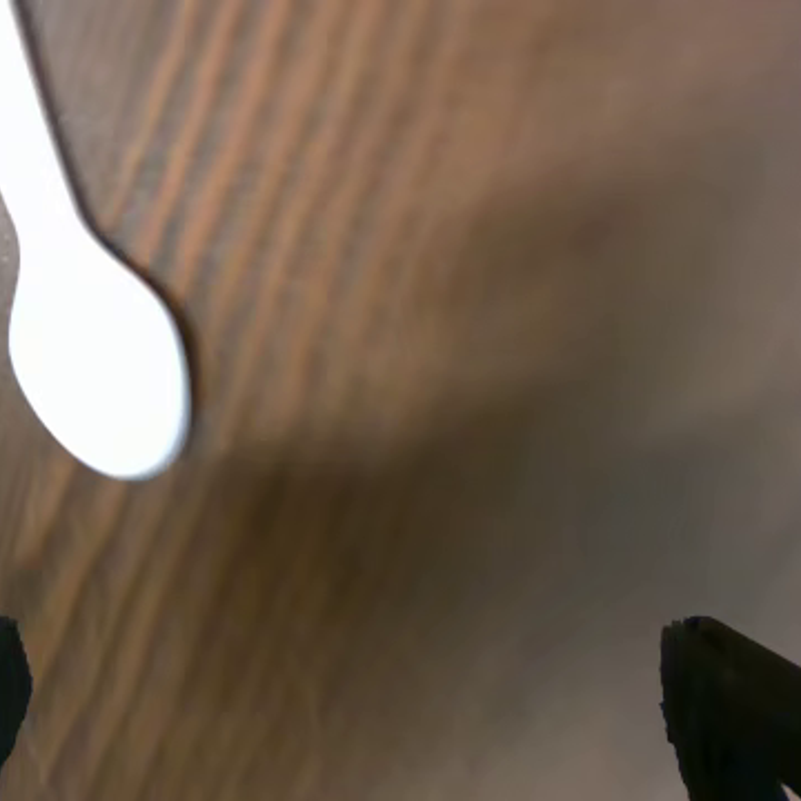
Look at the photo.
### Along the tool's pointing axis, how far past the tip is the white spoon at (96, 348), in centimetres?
7.5 centimetres

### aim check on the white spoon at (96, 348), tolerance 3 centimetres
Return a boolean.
false

